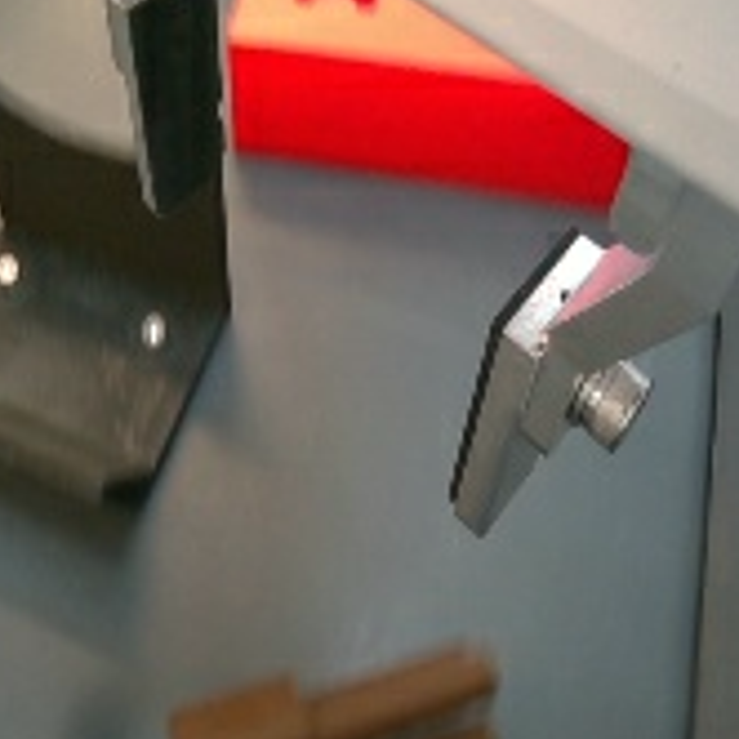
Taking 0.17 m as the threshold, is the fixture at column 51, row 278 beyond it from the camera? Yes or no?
yes
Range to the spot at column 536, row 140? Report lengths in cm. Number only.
35.3
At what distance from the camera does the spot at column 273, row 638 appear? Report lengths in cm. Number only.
24.4
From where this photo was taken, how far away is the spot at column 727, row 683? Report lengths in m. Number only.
0.238
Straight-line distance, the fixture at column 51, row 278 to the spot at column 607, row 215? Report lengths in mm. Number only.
273
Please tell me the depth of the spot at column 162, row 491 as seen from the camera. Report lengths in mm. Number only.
268
